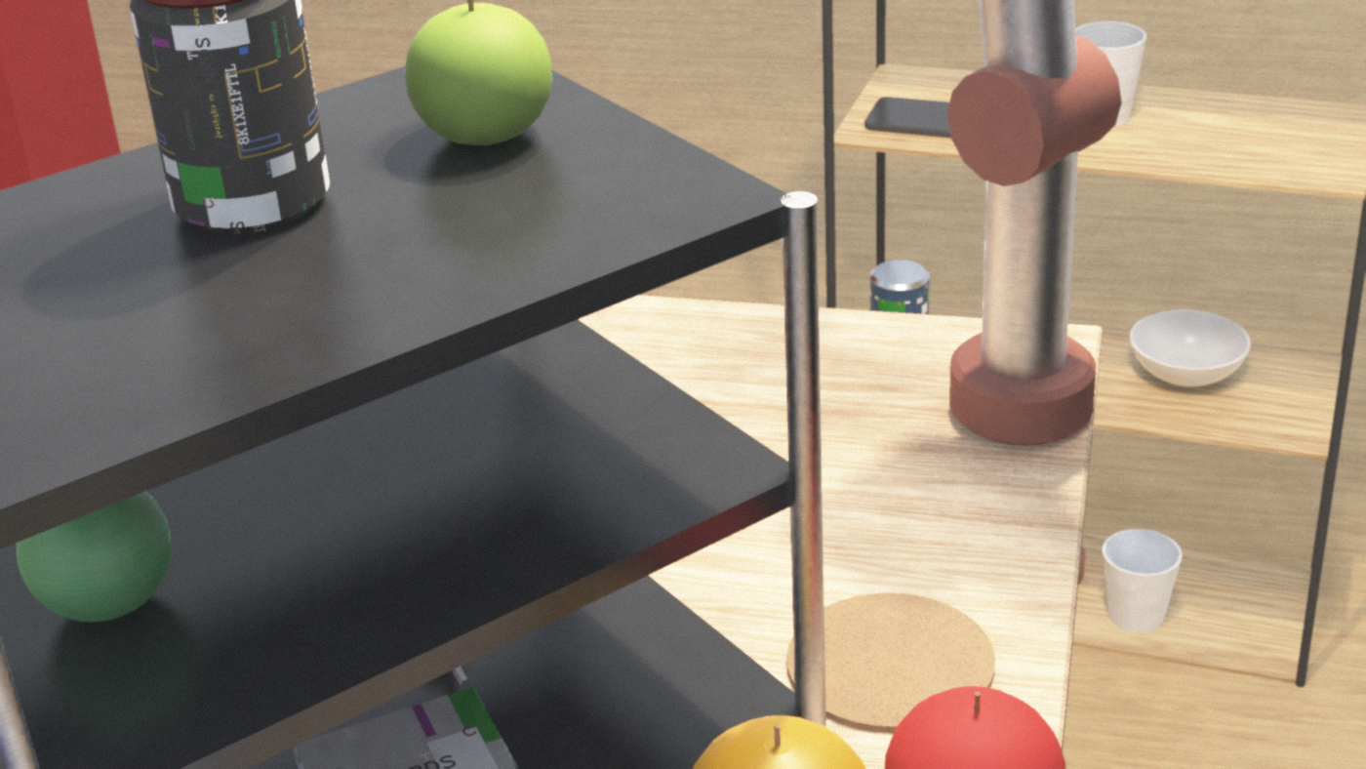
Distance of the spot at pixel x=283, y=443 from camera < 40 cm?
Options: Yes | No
No
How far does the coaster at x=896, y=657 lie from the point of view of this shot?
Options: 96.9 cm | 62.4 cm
96.9 cm
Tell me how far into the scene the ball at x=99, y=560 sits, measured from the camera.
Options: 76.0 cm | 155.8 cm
76.0 cm
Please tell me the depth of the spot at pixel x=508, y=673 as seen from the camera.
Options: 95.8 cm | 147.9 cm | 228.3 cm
95.8 cm
